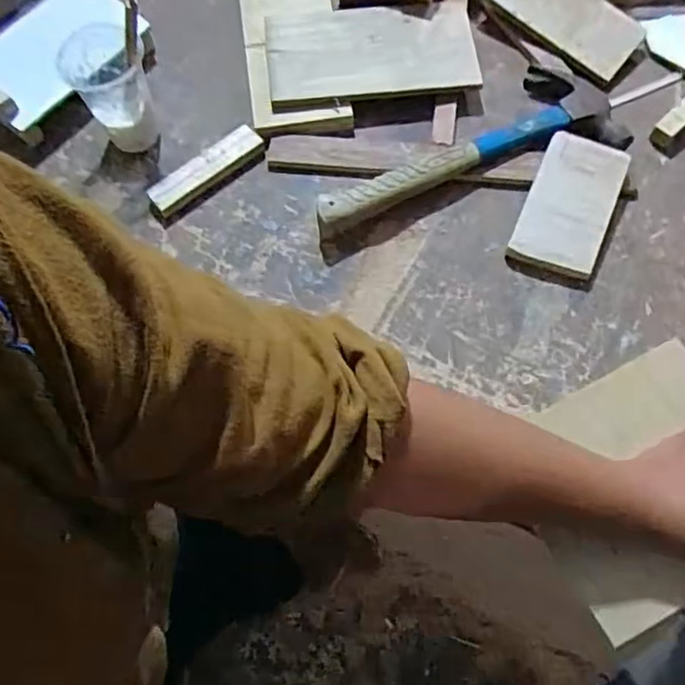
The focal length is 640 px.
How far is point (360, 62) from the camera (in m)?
0.59
